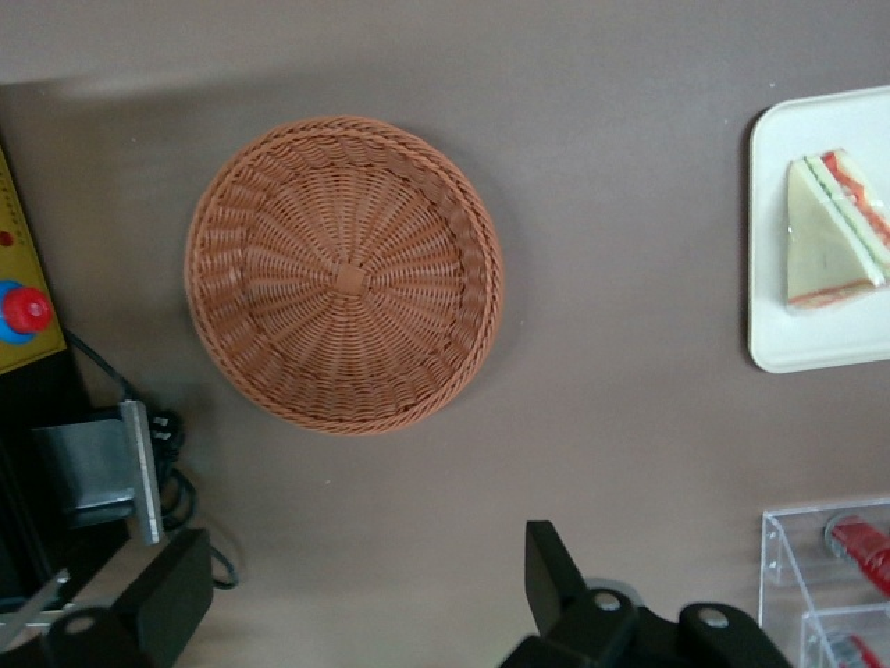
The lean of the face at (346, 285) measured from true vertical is 87 degrees.
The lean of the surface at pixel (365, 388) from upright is 50 degrees.
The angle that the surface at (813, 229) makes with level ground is 85 degrees.
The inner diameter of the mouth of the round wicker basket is 27.4 centimeters.
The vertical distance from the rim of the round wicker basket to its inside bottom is 4.5 centimeters.
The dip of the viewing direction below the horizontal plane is 76 degrees.
